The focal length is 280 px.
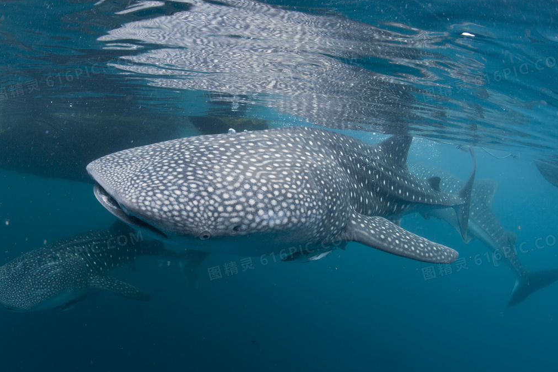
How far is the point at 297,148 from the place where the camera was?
3.81 metres

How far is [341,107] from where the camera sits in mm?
12547

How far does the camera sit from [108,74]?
32.6ft

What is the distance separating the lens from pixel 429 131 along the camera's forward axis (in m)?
16.5

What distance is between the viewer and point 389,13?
521 centimetres

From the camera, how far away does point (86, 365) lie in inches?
347

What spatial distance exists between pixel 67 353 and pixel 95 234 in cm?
490

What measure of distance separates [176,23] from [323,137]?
13.5 ft

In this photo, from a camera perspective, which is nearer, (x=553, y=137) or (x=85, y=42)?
(x=85, y=42)

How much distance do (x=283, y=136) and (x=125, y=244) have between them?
6.36 meters

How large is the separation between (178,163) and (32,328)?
1258cm

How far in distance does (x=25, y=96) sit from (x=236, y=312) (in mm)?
14345

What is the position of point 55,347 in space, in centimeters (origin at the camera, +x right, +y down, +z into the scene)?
(-774, 563, 947)

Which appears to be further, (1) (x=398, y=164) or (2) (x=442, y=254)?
(1) (x=398, y=164)

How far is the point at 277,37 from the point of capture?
640cm

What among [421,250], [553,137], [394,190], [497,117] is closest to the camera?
[421,250]

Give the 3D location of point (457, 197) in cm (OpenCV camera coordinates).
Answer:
(496, 34, 793)

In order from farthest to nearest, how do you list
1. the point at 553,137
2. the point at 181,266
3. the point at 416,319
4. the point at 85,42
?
the point at 416,319
the point at 553,137
the point at 181,266
the point at 85,42

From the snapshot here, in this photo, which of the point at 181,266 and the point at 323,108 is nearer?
the point at 181,266

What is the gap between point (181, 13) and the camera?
5.58 meters

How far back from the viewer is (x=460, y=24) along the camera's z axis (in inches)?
216

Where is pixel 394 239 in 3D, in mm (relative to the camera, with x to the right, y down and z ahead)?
(1592, 743, 3912)

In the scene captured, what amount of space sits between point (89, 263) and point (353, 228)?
6.93 m
